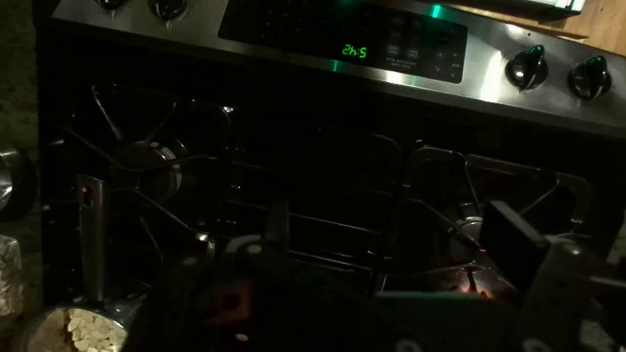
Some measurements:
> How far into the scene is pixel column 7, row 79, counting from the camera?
about 50.3 centimetres
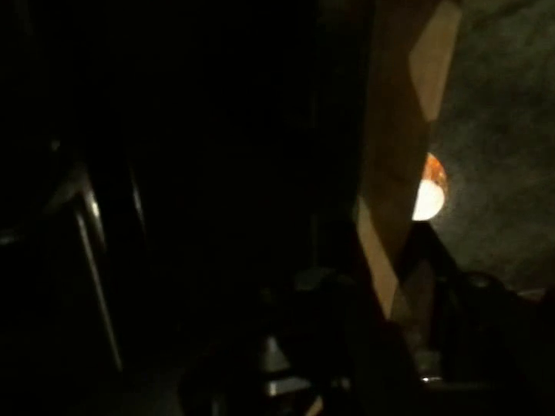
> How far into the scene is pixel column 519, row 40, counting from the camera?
about 16.5 centimetres
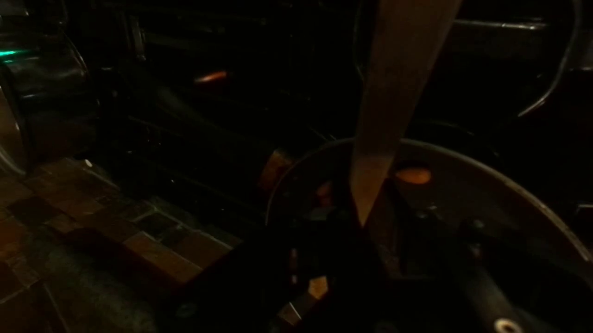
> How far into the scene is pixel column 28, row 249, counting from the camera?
about 43.1 centimetres
